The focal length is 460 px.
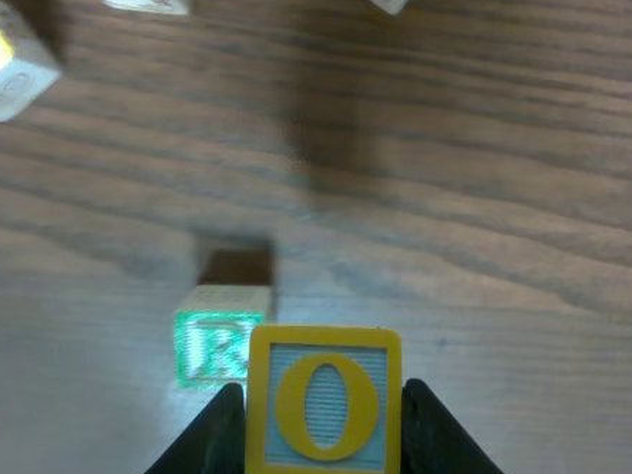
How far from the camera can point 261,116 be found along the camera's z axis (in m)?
0.17

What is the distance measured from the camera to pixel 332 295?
18.2cm

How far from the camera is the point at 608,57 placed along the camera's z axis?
0.17 meters

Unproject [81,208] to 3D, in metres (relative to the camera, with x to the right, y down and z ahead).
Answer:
(-0.089, -0.011, 0.174)

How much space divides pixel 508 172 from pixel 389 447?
127 mm

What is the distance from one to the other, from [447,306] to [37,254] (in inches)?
6.35

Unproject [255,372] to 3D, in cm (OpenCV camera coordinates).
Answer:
(-1.1, 2.5, 8.6)

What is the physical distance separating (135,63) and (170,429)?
145 mm

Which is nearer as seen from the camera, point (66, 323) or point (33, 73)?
point (33, 73)

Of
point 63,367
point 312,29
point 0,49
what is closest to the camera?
point 0,49

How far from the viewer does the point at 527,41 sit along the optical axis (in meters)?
0.17

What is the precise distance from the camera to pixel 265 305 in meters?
0.16

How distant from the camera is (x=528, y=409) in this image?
19.2 centimetres

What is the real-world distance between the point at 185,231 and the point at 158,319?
3.8cm

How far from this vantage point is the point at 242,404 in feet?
0.29

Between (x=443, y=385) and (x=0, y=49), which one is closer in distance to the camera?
(x=0, y=49)

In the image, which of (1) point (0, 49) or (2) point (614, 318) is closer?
(1) point (0, 49)

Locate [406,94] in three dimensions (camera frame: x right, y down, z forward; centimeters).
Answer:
(3.3, -5.2, 16.9)

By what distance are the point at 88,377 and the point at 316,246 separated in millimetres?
107

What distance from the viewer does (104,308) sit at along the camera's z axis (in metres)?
0.18

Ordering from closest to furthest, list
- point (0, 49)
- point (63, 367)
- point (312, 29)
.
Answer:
point (0, 49), point (312, 29), point (63, 367)

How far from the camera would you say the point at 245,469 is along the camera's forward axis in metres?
0.08
